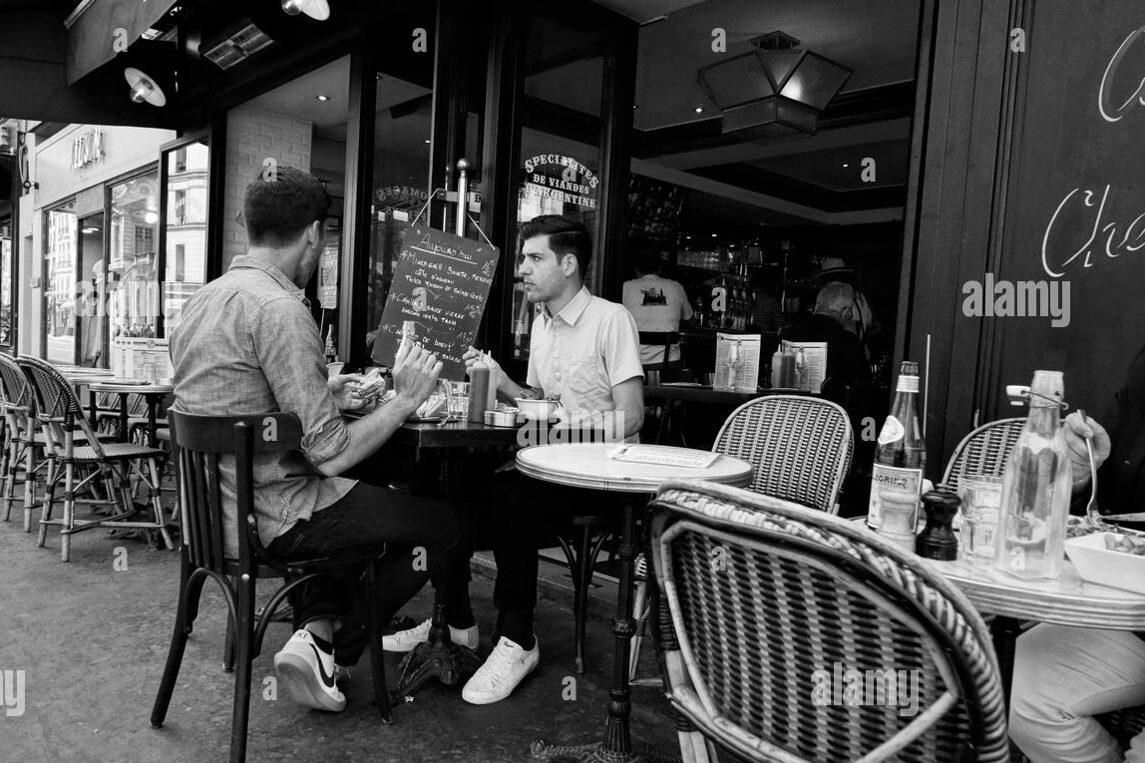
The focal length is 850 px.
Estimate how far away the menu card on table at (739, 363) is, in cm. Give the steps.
Endpoints: (737, 334), (737, 393)
Real size ~ 32.6 cm
Size in pixels = 393 - 334 = 59 px
Depth = focal length * real size / size in pixels = 850 * 32.6 / 59 = 469.7 cm
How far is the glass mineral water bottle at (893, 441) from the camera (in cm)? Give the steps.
Endpoints: (910, 361), (892, 536)
Real size ~ 33.3 cm
Size in pixels = sqrt((910 - 892)**2 + (536 - 361)**2) = 176 px
Depth = focal length * real size / size in pixels = 850 * 33.3 / 176 = 160.8 cm
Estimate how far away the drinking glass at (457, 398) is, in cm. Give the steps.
Endpoints: (455, 381), (455, 421)
Real size ~ 14.4 cm
Size in pixels = 421 - 381 = 40 px
Depth = focal length * real size / size in pixels = 850 * 14.4 / 40 = 306.0 cm
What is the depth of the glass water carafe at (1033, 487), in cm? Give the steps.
Endpoints: (1052, 370), (1026, 579)
Real size ~ 35.9 cm
Size in pixels = sqrt((1052 - 1026)**2 + (579 - 370)**2) = 211 px
Depth = focal length * real size / size in pixels = 850 * 35.9 / 211 = 144.6 cm
